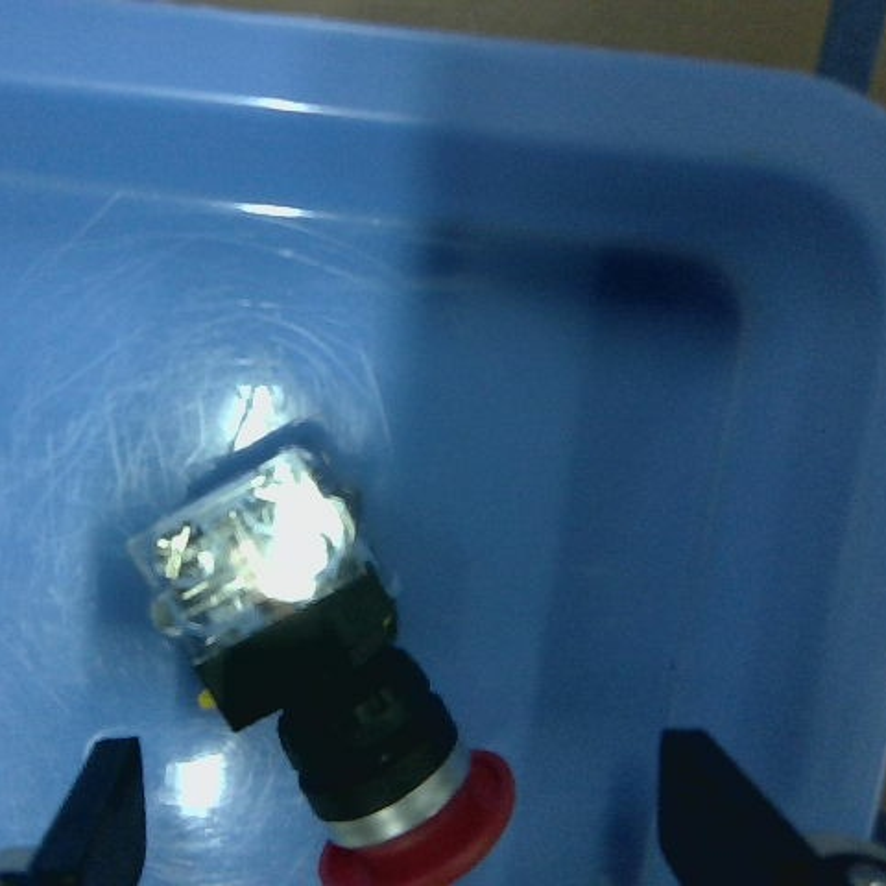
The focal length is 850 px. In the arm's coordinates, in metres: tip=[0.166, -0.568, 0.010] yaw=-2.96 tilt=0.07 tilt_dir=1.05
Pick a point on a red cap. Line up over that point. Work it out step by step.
Red cap: at (447, 844)
Spot straight below the gripper: (394, 752)
Offset right in the picture ~ 0.008 m
Offset up in the picture ~ -0.007 m
Picture right, in the arm's axes = (cos(yaw), sin(yaw)) = (cos(-2.96), sin(-2.96)) = (-0.984, -0.181)
Picture up, in the arm's axes = (-sin(yaw), cos(yaw)) = (0.181, -0.984)
Move = offset right * picture right + offset up * picture up = 0.008 * (-0.984, -0.181) + (-0.007) * (0.181, -0.984) = (-0.009, 0.005) m
New position = tip + move = (0.166, -0.568) + (-0.009, 0.005) = (0.157, -0.563) m
Distance to move = sqrt((-0.009)**2 + 0.005**2) = 0.010 m
Already lined up (within 0.02 m)? 0.010 < 0.02, so yes
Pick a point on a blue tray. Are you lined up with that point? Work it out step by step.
Blue tray: at (584, 299)
Spot straight below the gripper: (394, 752)
Offset right in the picture ~ 0.036 m
Offset up in the picture ~ 0.084 m
Picture right, in the arm's axes = (cos(yaw), sin(yaw)) = (cos(-2.96), sin(-2.96)) = (-0.984, -0.181)
Picture up, in the arm's axes = (-sin(yaw), cos(yaw)) = (0.181, -0.984)
Move = offset right * picture right + offset up * picture up = 0.036 * (-0.984, -0.181) + 0.084 * (0.181, -0.984) = (-0.020, -0.089) m
New position = tip + move = (0.166, -0.568) + (-0.020, -0.089) = (0.146, -0.657) m
Distance to move = sqrt((-0.020)**2 + (-0.089)**2) = 0.091 m
Lined up (within 0.02 m)? 0.091 >= 0.02, so no
